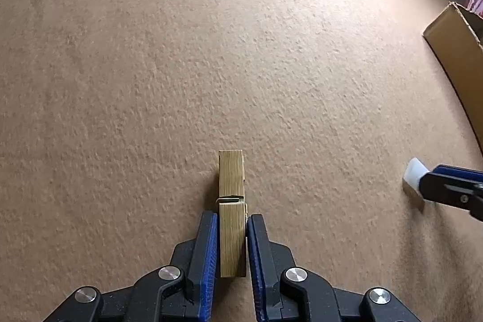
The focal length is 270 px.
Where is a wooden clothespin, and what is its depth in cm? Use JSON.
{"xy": [231, 175], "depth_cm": 12.8}
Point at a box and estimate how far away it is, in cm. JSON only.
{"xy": [454, 48], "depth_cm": 22.6}
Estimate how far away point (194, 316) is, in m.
0.067
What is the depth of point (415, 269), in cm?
14.7
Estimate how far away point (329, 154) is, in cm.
16.2
